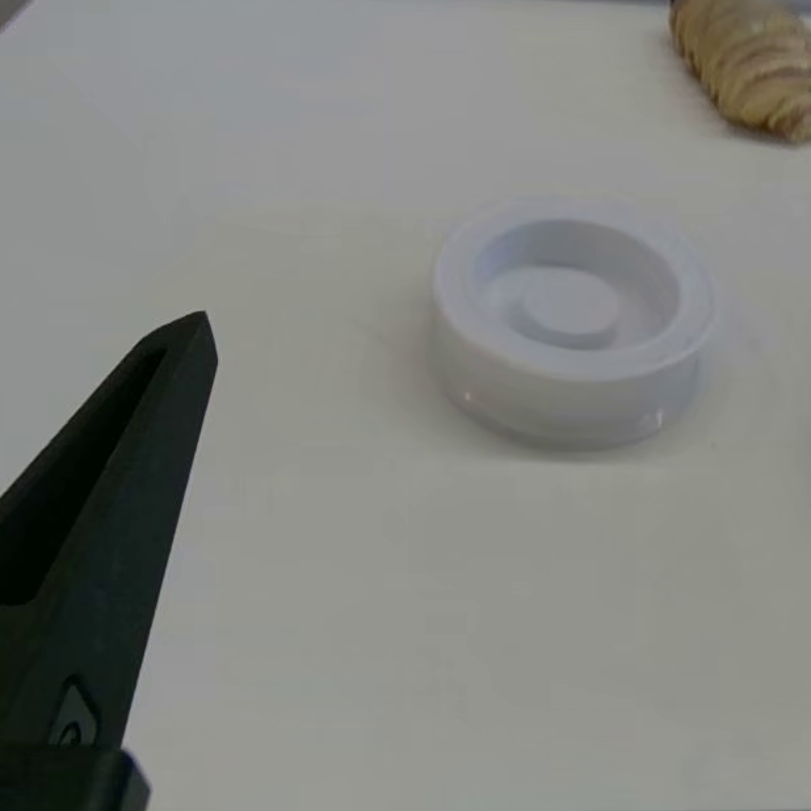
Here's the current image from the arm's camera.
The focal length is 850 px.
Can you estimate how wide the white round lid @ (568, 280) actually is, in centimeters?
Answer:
9.5 cm
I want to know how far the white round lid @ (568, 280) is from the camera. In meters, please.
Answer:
0.333 m
